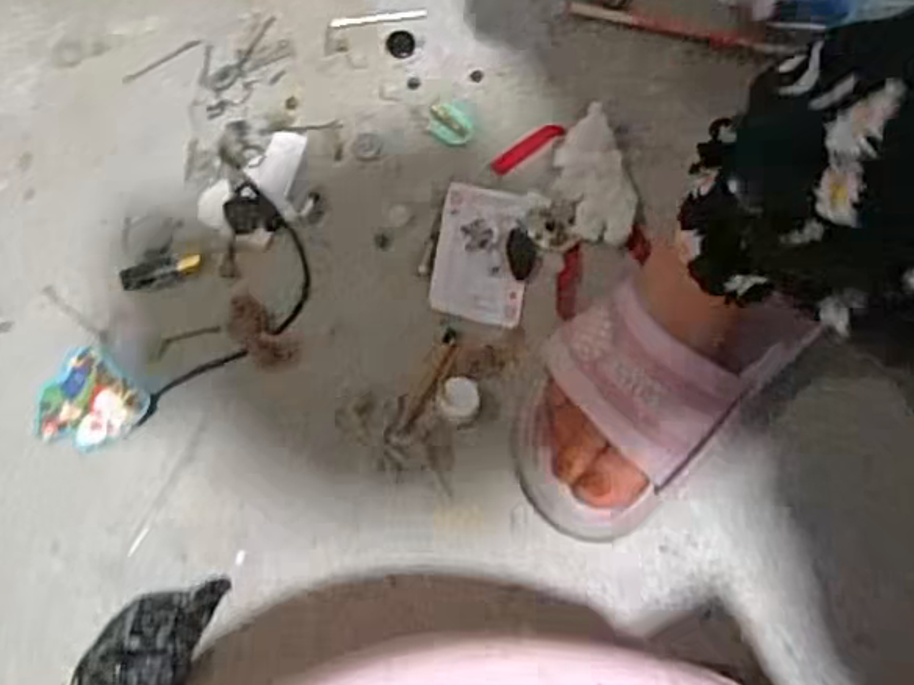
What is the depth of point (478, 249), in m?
0.563
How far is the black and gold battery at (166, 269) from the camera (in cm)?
55.7
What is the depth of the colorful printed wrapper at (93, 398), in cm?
53.0
